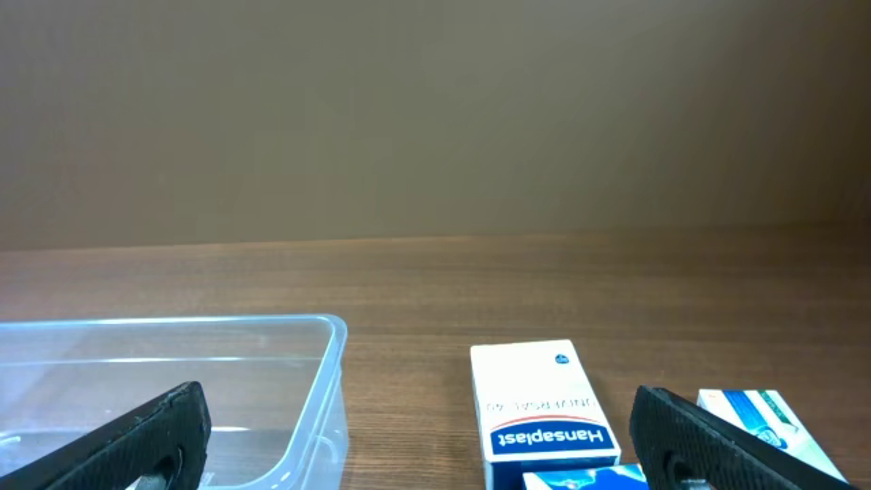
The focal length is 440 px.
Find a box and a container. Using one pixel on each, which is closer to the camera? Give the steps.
Box: at (546, 433), depth ~ 27.2 cm
Container: at (86, 368), depth ~ 31.8 cm
Compare the depths: 27.2 < 31.8
Answer: box
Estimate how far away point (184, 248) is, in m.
0.659
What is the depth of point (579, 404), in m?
0.290
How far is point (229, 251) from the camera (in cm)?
64.3
